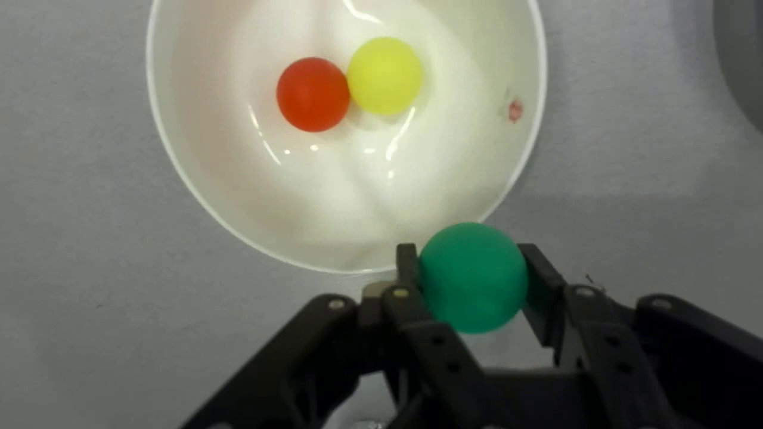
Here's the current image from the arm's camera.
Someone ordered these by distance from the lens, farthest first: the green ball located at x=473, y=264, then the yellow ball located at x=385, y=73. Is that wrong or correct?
wrong
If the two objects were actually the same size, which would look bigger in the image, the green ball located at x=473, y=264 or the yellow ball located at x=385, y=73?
the green ball
